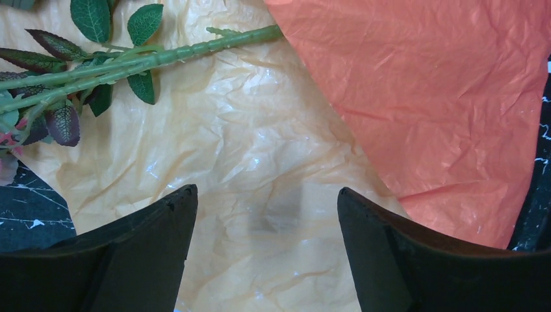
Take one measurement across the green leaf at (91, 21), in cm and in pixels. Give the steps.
Actual size ≈ 2.5 cm
Opposite edges: (73, 21), (110, 21)
Apparent size = 110 − 73 = 37 px
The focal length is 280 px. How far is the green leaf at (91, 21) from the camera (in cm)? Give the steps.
Depth = focal length × actual size / apparent size = 280 × 2.5 / 37 = 18.9 cm
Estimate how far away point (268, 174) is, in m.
0.198
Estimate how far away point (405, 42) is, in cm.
15.3
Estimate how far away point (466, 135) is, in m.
0.180
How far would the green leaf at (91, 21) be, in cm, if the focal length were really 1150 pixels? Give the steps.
Depth = focal length × actual size / apparent size = 1150 × 2.5 / 37 = 77.7 cm
